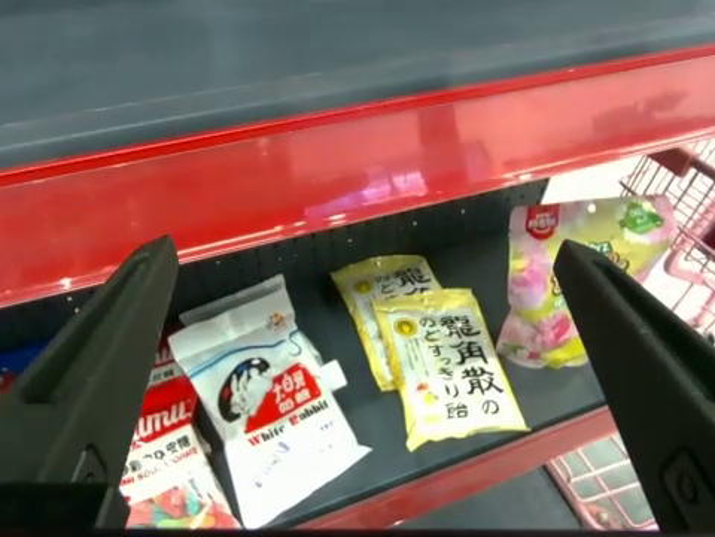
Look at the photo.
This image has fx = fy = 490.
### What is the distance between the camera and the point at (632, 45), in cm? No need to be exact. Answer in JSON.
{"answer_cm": 19}

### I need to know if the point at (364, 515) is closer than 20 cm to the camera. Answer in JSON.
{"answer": false}

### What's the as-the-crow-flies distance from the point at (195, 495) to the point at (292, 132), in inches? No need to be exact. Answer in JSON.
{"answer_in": 16}

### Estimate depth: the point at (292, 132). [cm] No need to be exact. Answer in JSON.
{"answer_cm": 16}

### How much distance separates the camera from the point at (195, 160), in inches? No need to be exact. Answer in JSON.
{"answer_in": 6}

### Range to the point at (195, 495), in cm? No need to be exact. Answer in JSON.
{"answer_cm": 44}

